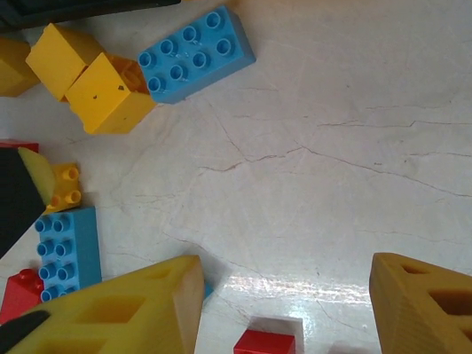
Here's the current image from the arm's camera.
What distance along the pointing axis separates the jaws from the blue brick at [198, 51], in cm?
12.7 cm
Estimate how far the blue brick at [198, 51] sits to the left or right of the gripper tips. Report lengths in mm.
left 47 mm
